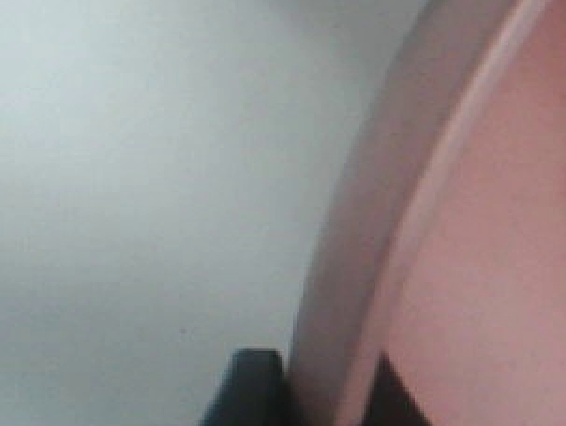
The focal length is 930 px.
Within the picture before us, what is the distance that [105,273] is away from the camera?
245 mm

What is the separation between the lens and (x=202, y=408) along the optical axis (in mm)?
269

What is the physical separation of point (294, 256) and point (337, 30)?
65 mm

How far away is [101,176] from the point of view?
9.31 inches

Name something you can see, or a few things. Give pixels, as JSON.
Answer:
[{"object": "pink plate", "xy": [449, 98]}]

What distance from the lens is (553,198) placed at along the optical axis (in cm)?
12.3

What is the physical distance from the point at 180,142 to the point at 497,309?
13.4 cm

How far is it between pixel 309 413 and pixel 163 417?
173 millimetres

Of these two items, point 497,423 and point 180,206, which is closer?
point 497,423

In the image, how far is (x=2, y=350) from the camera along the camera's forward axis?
241 millimetres

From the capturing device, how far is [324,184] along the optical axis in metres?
0.261

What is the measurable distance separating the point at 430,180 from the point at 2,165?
166 mm

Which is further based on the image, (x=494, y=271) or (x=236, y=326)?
(x=236, y=326)

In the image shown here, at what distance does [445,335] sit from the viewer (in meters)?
0.120

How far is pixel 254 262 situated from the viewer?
0.854 ft

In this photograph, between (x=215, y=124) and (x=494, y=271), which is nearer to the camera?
(x=494, y=271)

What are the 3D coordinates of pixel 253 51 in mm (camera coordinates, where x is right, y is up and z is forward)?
(-8, 42, 241)

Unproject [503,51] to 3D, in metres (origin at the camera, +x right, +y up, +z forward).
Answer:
(0.019, 0.014, 0.079)
